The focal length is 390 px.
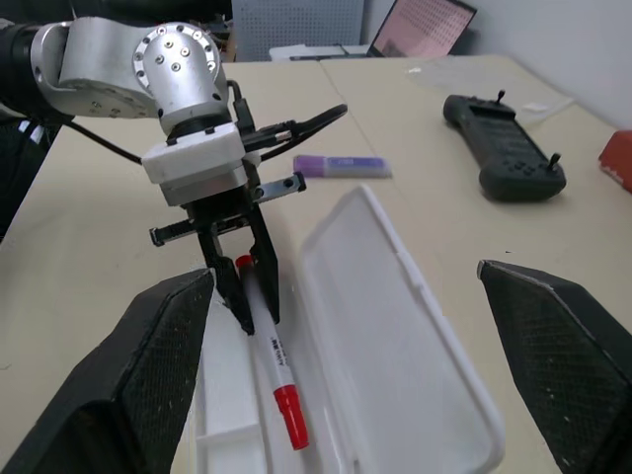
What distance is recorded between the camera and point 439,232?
0.393 m

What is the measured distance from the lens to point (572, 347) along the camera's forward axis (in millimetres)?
67

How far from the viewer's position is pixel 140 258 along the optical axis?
0.343 metres

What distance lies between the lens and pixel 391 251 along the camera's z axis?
24.0 centimetres

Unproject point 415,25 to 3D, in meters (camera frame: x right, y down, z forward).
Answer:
(0.266, -0.539, 0.986)

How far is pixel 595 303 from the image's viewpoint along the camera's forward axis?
0.230 ft

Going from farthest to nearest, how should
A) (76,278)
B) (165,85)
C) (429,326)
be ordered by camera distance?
(76,278)
(165,85)
(429,326)

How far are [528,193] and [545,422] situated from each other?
0.402m

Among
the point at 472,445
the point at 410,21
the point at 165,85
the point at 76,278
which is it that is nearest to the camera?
the point at 472,445

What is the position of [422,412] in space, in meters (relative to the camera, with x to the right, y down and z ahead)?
(0.056, 0.088, 0.195)

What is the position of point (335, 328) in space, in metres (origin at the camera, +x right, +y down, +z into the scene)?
(0.017, 0.064, 0.273)

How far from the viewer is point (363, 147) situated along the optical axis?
1.653ft

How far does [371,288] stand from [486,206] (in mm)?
246

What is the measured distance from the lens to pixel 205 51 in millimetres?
256

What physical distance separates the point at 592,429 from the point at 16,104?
355 mm

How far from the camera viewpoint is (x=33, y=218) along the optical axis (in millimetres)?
372

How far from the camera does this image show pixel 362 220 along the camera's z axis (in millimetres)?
276

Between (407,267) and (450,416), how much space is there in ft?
0.256

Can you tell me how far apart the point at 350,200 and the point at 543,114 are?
18.66 inches

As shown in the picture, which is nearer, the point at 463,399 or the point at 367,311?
the point at 463,399

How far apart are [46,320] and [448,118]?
52.9cm

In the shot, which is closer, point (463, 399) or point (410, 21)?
point (463, 399)

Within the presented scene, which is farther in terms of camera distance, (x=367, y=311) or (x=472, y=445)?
(x=367, y=311)
